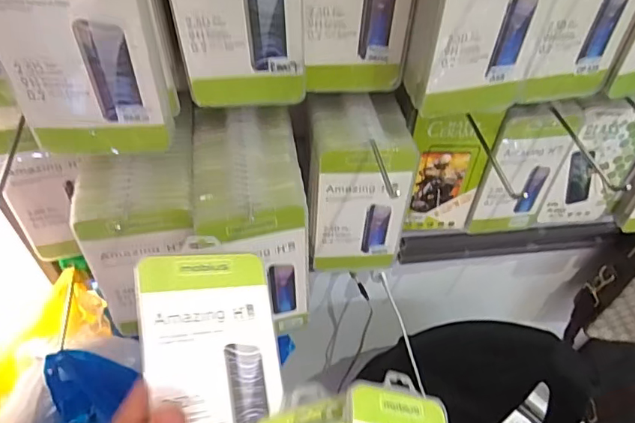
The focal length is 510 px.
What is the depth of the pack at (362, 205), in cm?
50.2
